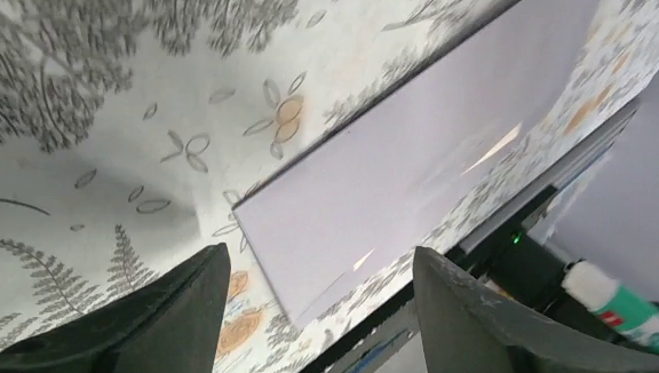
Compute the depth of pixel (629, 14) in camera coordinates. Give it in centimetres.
Its depth is about 34.8 centimetres.
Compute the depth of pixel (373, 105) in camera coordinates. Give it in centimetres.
Its depth is about 18.1 centimetres.
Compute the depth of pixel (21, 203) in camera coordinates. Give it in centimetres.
Its depth is about 10.4 centimetres.
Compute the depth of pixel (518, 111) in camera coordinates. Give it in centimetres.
Its depth is about 30.4 centimetres.
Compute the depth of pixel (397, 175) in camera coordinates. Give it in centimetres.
Its depth is about 23.6 centimetres.
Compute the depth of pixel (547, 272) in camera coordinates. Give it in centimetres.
Its depth is about 47.2 centimetres.
